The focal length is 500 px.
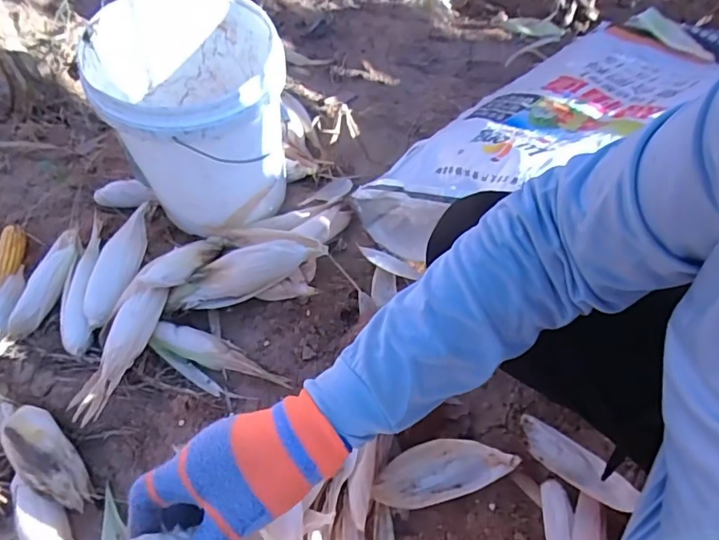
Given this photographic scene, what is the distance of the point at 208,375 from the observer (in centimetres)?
84.7

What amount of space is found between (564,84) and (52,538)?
112.6 centimetres

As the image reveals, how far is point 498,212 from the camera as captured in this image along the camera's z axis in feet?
1.161

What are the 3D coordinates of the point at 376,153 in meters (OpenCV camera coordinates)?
(0.042, -0.262, 1.136)

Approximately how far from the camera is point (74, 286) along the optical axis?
90.3 cm

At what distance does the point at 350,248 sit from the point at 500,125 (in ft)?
1.144

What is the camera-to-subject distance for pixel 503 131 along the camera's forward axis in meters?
0.844

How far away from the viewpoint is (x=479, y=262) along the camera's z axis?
335 millimetres

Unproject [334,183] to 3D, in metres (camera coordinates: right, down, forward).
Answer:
(-0.052, -0.190, 1.106)

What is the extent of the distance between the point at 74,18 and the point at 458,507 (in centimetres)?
154.1

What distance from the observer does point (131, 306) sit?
816 mm

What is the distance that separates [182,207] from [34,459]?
44.1 cm

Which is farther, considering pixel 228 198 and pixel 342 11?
pixel 342 11

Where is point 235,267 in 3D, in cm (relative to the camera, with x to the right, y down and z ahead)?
(-20.0, -0.4, 83.5)

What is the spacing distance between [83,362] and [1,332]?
171mm

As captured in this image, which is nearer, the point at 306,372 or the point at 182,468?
the point at 182,468

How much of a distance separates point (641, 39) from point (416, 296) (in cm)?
109.8

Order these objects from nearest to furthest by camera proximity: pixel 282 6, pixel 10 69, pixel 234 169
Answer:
pixel 234 169 → pixel 10 69 → pixel 282 6

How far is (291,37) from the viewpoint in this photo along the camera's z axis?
1.423 metres

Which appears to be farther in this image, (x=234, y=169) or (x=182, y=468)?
(x=234, y=169)

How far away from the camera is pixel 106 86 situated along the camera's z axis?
0.812m

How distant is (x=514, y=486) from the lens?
69.9cm

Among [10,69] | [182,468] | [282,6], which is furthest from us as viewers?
[282,6]
